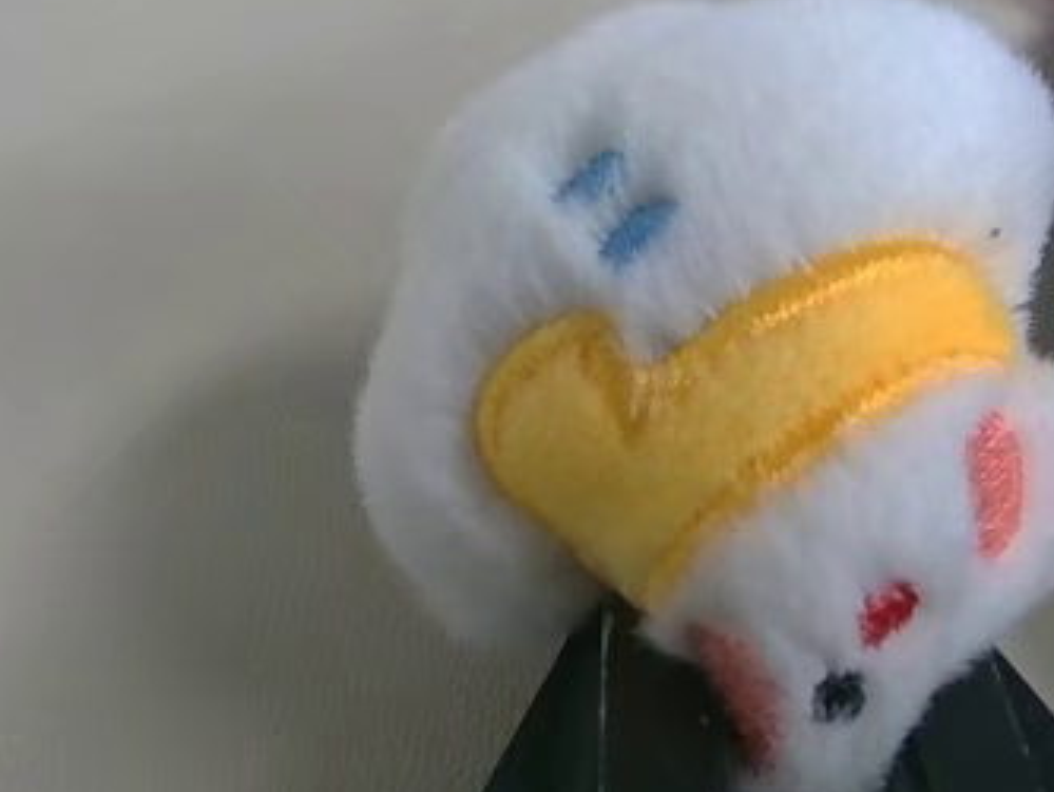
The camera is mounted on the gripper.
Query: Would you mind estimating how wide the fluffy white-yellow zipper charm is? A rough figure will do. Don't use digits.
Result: Two inches
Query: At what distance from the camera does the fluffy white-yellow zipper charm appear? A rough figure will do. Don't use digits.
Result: Three inches
